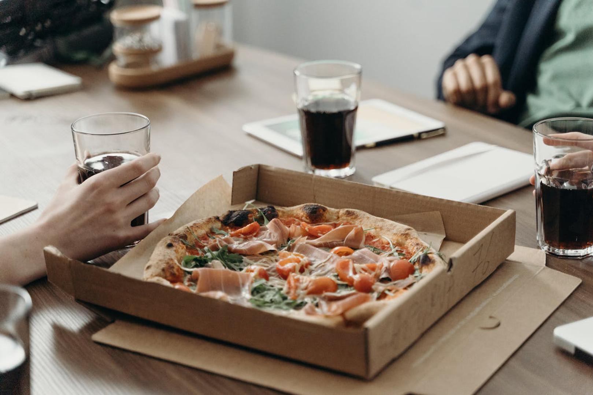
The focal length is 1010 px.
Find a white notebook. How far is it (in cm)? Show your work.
Position in the image: (463, 173)
Edge pixels: (373, 181), (532, 168)
Size in the image = √((532 - 373)² + (181 - 168)²) = 160 px
True size ≈ 19.4 cm
Depth = focal length · true size / size in the image = 1010 · 19.4 / 160 = 122.5 cm
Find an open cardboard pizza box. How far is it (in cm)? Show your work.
Position in the image: (294, 334)
Edge pixels: (53, 281), (576, 281)
Size in the image = 576 - 53 = 523 px
True size ≈ 46.6 cm
Depth = focal length · true size / size in the image = 1010 · 46.6 / 523 = 90.0 cm
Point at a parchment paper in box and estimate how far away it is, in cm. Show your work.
Position in the image: (221, 204)
Edge pixels: (112, 266), (439, 216)
Size in the image = √((439 - 112)² + (266 - 216)²) = 331 px
True size ≈ 34.2 cm
Depth = focal length · true size / size in the image = 1010 · 34.2 / 331 = 104.4 cm
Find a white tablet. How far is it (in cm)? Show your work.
Position in the image: (366, 127)
Edge pixels: (245, 131), (444, 124)
Size in the image = √((444 - 245)² + (131 - 124)²) = 199 px
True size ≈ 28.2 cm
Depth = focal length · true size / size in the image = 1010 · 28.2 / 199 = 143.1 cm
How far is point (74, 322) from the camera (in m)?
0.928
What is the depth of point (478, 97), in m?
1.555
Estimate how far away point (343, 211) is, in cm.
106.3
